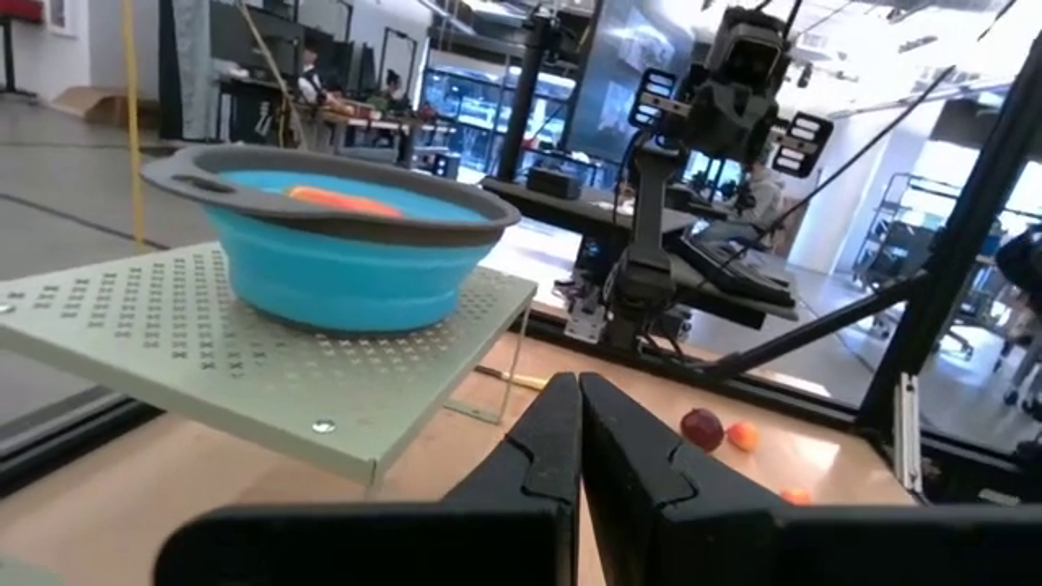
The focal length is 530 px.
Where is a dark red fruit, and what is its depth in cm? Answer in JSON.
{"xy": [700, 424], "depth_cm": 57.4}
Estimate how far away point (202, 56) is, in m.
4.350
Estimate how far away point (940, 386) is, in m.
3.338
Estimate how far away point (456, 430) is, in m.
0.515
